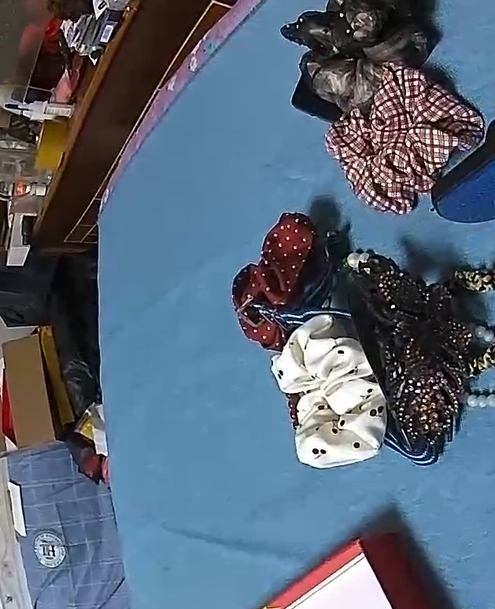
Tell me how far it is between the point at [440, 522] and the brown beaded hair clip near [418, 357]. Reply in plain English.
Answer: That's roughly 95 mm.
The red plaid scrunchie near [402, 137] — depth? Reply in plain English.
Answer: It's 244 mm away.
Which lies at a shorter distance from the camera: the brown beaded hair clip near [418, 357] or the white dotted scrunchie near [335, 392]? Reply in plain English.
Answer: The nearer one is the brown beaded hair clip.
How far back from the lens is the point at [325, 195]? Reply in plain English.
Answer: Around 339 mm.
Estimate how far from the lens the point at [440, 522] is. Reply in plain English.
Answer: That's 225 mm.
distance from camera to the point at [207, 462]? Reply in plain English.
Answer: I'd estimate 454 mm.
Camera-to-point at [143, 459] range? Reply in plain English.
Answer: Estimated at 604 mm.
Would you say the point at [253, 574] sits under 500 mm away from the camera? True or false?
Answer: True.
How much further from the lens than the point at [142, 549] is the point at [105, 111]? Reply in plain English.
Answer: It's 220 mm farther away.
